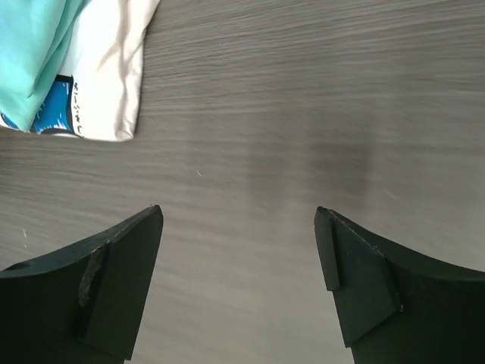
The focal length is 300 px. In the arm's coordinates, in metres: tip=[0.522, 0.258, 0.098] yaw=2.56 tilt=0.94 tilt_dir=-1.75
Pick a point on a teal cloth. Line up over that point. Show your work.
Teal cloth: pixel (35, 26)
Spot straight below the gripper: (293, 202)
Error right in the picture ≈ -0.182 m
Error up in the picture ≈ 0.134 m
Picture right, in the arm's axes = (cos(yaw), sin(yaw)) = (cos(2.56), sin(2.56)) = (-0.836, 0.549)
Picture up, in the arm's axes = (-sin(yaw), cos(yaw)) = (-0.549, -0.836)
Move = error right × picture right + error up × picture up = -0.182 × (-0.836, 0.549) + 0.134 × (-0.549, -0.836) = (0.079, -0.212) m
Goal = tip + move = (0.522, 0.258) + (0.079, -0.212) = (0.601, 0.046) m
Length of the move = √(0.079² + (-0.212)²) = 0.226 m
Lined up before the move (within 0.02 m)? 0.226 ≥ 0.02, so no
